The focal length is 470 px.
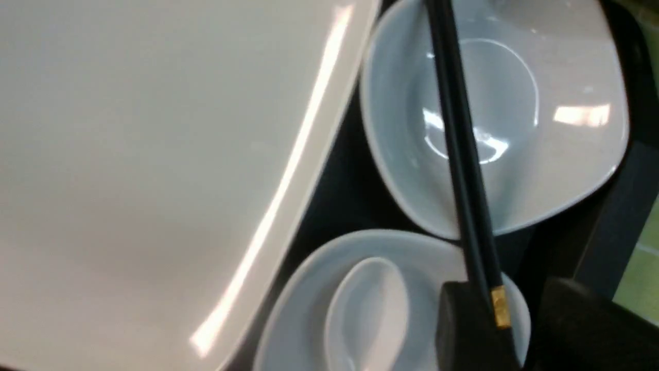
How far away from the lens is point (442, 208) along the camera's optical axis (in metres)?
0.239

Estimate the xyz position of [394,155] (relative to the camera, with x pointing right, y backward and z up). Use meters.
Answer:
(0.029, -0.242, 0.020)

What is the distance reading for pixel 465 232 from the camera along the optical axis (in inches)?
8.98

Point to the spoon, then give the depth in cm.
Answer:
(368, 309), 24.2 cm

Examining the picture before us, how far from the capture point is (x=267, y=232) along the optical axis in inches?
9.50

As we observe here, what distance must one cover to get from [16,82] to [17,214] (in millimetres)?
64

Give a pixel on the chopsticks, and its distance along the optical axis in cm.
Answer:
[463, 155], 22.7 cm

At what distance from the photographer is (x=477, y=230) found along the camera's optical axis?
0.751ft

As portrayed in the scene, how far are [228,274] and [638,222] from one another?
0.744 ft

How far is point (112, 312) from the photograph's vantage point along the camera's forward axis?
9.16 inches

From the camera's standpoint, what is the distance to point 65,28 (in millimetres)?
227

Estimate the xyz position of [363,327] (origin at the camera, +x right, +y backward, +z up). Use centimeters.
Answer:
(1.2, -24.1, -6.9)

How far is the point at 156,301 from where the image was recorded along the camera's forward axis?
0.779 ft

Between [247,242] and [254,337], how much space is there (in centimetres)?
4.7

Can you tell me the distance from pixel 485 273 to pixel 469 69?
10.9cm

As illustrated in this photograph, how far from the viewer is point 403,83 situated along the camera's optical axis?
249 mm
